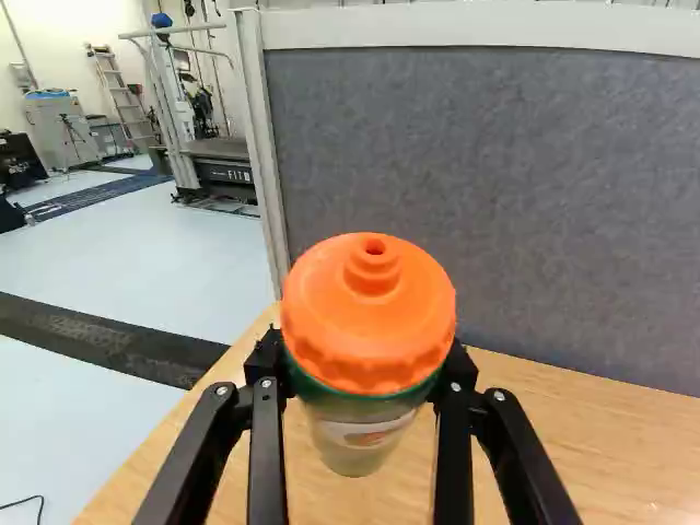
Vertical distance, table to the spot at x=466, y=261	16.6cm
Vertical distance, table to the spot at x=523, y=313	8.3cm
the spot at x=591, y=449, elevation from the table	0.0cm
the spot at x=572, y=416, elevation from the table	0.0cm
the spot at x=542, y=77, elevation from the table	42.6cm
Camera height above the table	39.9cm
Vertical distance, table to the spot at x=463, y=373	29.1cm
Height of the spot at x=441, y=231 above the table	21.4cm
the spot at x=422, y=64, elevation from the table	43.6cm
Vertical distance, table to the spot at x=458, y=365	29.1cm
